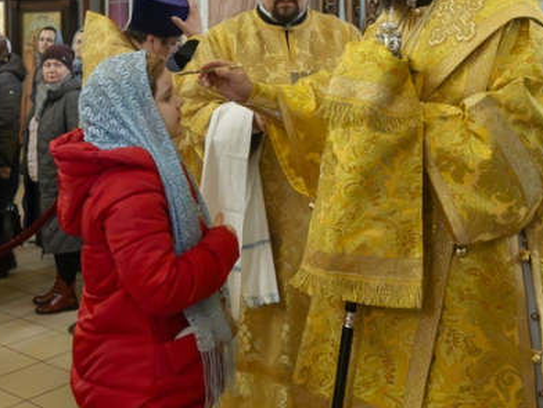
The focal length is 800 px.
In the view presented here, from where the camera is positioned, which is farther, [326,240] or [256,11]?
[256,11]

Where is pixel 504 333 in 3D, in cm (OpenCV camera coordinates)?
(55, 30, 193)

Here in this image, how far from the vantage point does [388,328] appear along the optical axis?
80.2 inches

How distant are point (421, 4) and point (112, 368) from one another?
1.23 metres

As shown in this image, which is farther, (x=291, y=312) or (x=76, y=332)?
(x=291, y=312)

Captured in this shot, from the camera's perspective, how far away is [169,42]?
3156mm

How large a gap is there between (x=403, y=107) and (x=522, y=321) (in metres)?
0.58

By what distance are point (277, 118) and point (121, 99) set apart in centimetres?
62

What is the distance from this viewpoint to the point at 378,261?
6.34ft

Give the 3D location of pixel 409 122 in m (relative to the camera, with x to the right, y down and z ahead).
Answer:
(0.32, -0.19, 1.89)

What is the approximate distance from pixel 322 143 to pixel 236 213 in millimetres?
383

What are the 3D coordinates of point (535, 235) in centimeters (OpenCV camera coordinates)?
(64, 7, 198)

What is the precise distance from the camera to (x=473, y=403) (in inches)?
75.8

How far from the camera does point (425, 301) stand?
1.99 metres

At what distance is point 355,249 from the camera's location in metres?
1.95

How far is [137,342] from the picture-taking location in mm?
1891

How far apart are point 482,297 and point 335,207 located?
41 cm

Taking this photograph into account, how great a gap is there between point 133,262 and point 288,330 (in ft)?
3.29

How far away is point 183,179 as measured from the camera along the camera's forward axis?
6.37ft

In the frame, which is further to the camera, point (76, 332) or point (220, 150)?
point (220, 150)

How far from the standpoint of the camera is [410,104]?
190 centimetres
